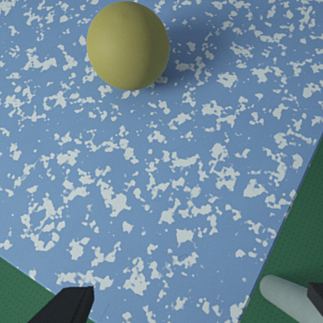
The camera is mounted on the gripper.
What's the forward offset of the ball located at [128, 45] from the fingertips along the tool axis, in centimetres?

10.9 cm or so.

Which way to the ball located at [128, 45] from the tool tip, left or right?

Left, as far as I can tell.

